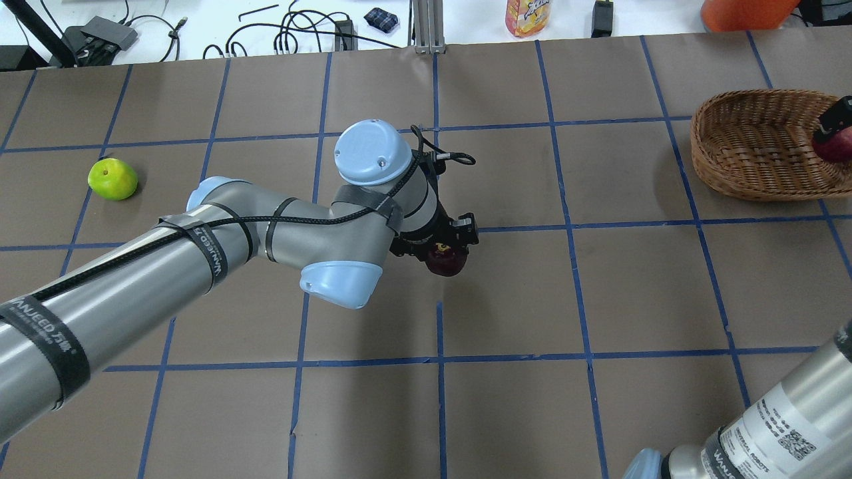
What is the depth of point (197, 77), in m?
1.09
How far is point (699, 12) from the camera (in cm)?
116.6
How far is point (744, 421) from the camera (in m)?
0.45
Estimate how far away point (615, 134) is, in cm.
95.0
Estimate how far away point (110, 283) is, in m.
0.35
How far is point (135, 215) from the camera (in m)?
0.94
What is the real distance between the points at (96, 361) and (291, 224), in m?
0.20
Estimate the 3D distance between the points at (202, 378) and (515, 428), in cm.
53.1
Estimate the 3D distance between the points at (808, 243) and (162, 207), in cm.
122.9
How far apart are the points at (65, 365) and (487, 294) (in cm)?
62.6
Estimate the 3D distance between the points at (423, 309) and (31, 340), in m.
0.59
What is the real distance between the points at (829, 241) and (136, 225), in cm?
130.6
